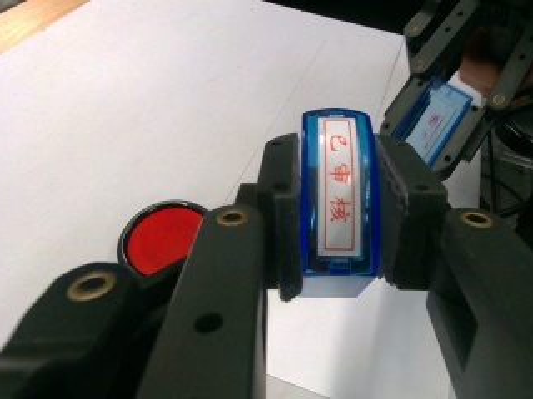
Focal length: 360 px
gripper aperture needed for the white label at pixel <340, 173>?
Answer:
1.1 cm
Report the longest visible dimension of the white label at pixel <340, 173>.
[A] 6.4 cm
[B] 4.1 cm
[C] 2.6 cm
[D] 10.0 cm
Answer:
B
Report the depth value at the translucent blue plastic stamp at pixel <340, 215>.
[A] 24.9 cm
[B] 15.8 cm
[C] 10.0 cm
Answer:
C
